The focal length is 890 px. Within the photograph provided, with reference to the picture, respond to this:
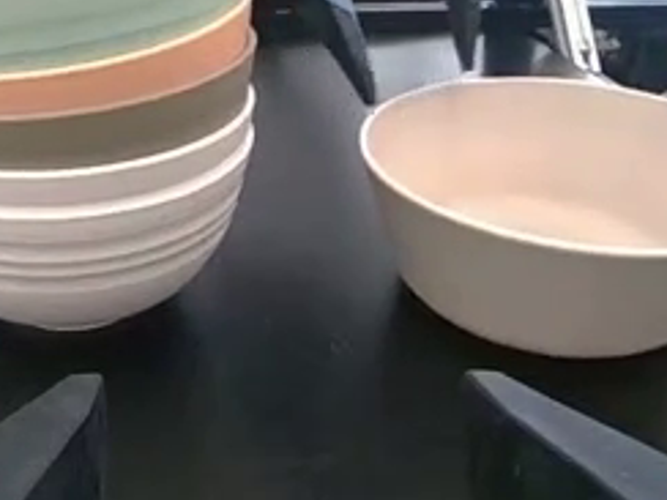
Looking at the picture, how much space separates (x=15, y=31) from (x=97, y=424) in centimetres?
19.8

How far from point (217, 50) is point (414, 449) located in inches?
6.18

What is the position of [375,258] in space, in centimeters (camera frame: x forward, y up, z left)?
(43.4, -0.4, -1.9)

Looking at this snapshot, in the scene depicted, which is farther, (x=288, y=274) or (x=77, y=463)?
(x=288, y=274)

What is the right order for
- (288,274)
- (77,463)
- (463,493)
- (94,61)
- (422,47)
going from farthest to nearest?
(422,47)
(288,274)
(463,493)
(94,61)
(77,463)

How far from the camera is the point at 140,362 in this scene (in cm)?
34.8

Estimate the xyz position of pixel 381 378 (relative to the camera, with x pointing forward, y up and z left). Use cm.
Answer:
(35.4, -5.1, -1.7)

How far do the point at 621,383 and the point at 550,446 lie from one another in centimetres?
29.5

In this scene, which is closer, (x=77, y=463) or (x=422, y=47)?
(x=77, y=463)

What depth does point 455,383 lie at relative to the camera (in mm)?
355

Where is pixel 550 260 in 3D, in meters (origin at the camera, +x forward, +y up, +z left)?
(0.322, -0.004, -0.074)

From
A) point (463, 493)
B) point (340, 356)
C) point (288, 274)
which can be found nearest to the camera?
point (463, 493)

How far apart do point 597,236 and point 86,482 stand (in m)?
0.38

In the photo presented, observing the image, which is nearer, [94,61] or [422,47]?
[94,61]

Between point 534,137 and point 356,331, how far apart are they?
0.15 metres

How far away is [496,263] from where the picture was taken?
330 mm

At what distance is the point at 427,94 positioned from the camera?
0.44 metres

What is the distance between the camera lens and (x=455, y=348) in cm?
37.5

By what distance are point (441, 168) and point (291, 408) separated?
0.17 meters

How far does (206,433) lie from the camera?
317mm

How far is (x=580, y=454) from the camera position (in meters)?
0.08

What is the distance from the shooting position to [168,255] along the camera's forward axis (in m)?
0.33

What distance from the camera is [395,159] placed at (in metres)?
0.43
